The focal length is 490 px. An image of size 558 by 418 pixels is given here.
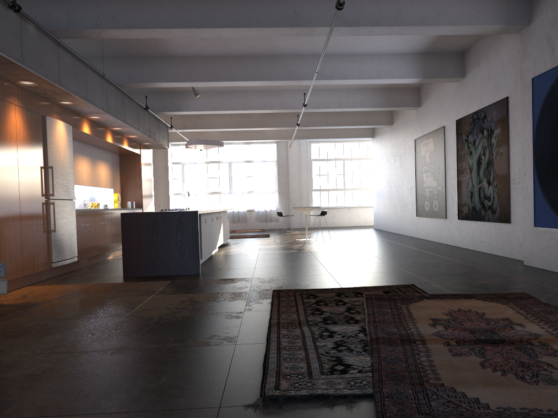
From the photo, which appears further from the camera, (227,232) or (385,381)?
(227,232)

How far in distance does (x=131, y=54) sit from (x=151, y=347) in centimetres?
738

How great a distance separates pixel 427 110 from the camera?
1211 centimetres

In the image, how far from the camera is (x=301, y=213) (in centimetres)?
2115

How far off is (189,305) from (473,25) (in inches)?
215

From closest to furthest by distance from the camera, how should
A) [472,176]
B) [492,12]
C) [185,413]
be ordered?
[185,413] < [492,12] < [472,176]

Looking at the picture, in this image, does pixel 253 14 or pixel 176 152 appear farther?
pixel 176 152

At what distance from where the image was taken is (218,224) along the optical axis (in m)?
11.2

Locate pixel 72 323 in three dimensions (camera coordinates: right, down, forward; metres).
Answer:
(-1.84, 1.03, 4.41)

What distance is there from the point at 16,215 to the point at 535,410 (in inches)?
251

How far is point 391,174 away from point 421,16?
30.7ft

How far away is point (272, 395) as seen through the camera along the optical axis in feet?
8.13

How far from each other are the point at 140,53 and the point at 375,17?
4.76 metres

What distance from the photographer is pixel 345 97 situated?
12.6 m

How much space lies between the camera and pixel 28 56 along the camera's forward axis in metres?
6.00

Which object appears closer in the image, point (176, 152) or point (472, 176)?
point (472, 176)

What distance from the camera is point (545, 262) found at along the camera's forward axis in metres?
6.59

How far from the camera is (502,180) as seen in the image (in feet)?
27.1

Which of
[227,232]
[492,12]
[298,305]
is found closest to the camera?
[298,305]

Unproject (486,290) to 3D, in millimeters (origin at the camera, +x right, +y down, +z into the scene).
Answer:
(2279, 891, 5247)

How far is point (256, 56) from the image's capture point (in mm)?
9691

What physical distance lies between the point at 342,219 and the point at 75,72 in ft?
50.2

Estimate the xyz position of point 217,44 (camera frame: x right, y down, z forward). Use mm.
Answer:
(-1119, -2994, 8979)
